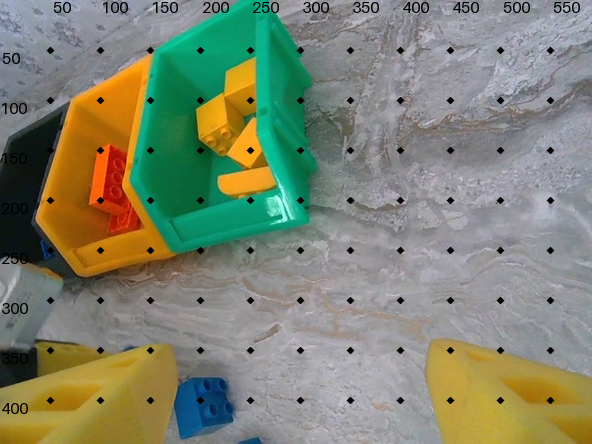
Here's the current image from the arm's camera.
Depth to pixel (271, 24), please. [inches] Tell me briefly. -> The camera depth at pixel (271, 24) is 10.3 inches.
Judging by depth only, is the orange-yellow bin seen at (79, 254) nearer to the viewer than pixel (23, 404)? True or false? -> False.
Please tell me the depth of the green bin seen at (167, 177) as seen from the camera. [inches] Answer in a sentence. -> The photo places the green bin seen at (167, 177) at a depth of 11.3 inches.
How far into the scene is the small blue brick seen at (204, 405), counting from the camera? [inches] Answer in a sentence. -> From the lens, the small blue brick seen at (204, 405) is about 9.2 inches away.
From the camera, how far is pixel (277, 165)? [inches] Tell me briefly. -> In camera coordinates, pixel (277, 165) has a depth of 8.9 inches.
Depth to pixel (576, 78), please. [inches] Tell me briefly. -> Looking through the camera, pixel (576, 78) is about 8.6 inches away.
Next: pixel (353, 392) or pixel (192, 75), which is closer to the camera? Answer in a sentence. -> For pixel (353, 392) versus pixel (192, 75), closer to the camera is pixel (353, 392).
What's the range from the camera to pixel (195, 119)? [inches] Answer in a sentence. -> From where the picture was taken, pixel (195, 119) is about 13.3 inches away.
